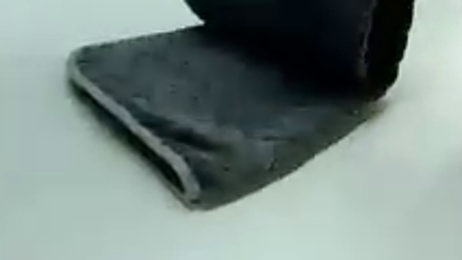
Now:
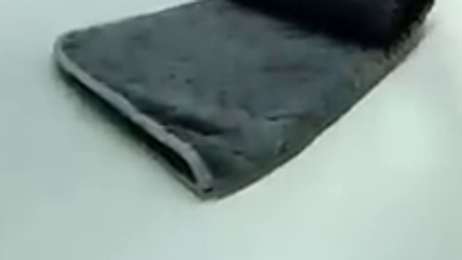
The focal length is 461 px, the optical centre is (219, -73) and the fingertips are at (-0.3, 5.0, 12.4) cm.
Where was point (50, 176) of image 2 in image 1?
[58, 186]
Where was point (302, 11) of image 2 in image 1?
[298, 29]
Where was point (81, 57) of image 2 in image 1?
[92, 72]
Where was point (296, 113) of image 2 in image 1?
[288, 135]
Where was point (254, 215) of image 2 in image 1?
[250, 231]
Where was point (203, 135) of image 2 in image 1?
[198, 149]
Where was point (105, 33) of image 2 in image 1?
[117, 50]
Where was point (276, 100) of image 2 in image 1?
[270, 120]
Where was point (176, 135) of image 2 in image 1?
[171, 147]
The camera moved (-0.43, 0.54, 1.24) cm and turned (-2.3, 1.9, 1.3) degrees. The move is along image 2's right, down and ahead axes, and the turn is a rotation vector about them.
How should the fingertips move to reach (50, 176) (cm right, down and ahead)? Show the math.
Match in image 1: (58, 186)
Lens distortion: too large to triangulate
Depth by eye: about 18.2 cm
Right of the camera: about -7.9 cm
Down from the camera: about 11.6 cm
Offset = (right, down, depth) - fingertips = (-7.9, 11.6, 18.2) - (-0.3, 5.0, 12.4) = (-7.6, 6.6, 5.8) cm
Between the fingers? no
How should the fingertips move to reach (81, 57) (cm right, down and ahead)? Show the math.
Match in image 1: (92, 72)
Lens distortion: too large to triangulate
Depth by eye: about 26.8 cm
Right of the camera: about -8.6 cm
Down from the camera: about 8.0 cm
Offset = (right, down, depth) - fingertips = (-8.6, 8.0, 26.8) - (-0.3, 5.0, 12.4) = (-8.3, 3.0, 14.4) cm
Between the fingers? no
